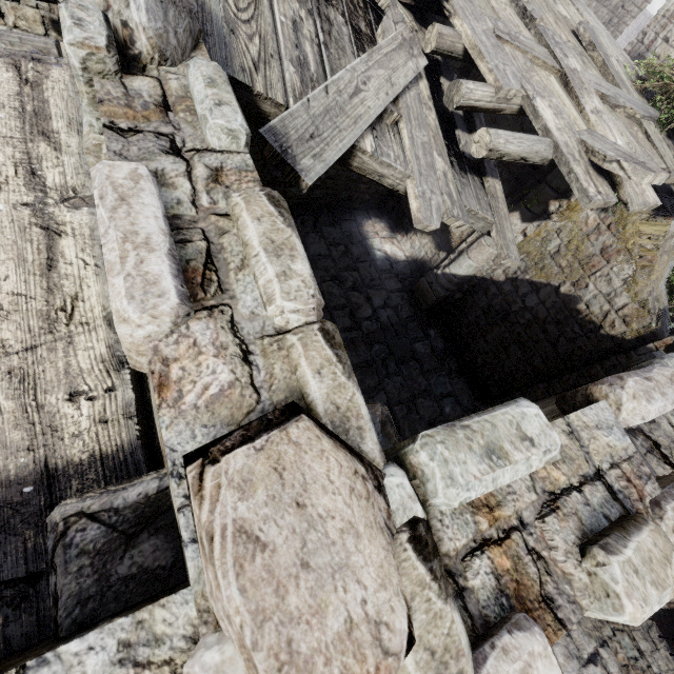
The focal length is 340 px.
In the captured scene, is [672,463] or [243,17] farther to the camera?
[243,17]

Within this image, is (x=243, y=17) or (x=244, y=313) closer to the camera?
(x=244, y=313)

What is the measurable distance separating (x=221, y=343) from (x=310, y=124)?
2679 millimetres

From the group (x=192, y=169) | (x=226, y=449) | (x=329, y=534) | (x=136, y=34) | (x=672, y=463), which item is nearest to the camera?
(x=329, y=534)

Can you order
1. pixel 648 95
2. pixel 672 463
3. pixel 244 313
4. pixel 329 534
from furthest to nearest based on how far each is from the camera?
1. pixel 648 95
2. pixel 672 463
3. pixel 244 313
4. pixel 329 534

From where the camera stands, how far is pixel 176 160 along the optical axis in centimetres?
148

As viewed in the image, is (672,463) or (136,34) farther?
(672,463)

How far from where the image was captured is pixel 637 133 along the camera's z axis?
6074 millimetres

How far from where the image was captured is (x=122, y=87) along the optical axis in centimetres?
159

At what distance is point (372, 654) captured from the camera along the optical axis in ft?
2.57

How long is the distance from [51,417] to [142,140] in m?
1.22

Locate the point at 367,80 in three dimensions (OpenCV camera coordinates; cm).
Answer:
(34, -287, 377)

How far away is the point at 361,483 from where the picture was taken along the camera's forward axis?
0.97 metres

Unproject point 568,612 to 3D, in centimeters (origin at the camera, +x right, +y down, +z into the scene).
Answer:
(79, 94, 115)

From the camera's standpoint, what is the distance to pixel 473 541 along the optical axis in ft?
3.72

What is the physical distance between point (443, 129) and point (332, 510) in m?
6.16

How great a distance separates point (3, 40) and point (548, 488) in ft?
13.6

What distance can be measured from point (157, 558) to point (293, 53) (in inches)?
162

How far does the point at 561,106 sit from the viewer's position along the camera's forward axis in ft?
16.8

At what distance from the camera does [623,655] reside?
8.67 meters

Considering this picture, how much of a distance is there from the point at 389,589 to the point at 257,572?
13.7 inches

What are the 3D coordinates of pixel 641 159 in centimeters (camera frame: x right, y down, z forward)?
(411, -239, 455)

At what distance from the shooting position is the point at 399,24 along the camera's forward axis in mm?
4914
